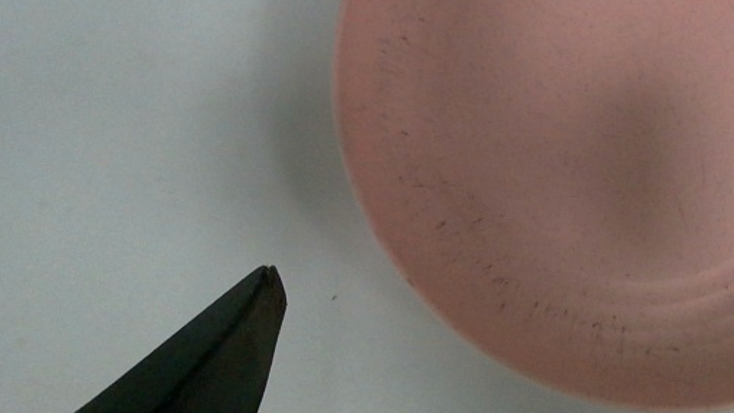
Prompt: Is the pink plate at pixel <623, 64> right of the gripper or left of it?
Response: Right, that's it.

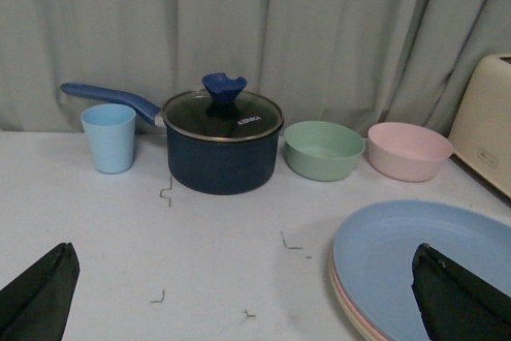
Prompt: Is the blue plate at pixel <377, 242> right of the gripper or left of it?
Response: Right, that's it.

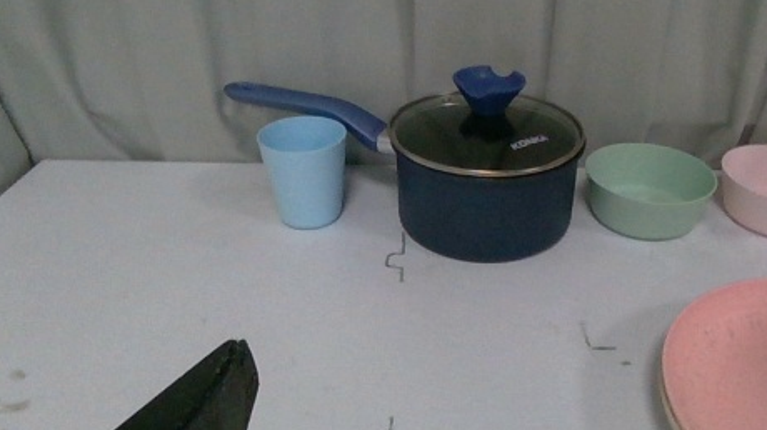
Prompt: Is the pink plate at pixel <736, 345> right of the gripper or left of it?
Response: Right, that's it.

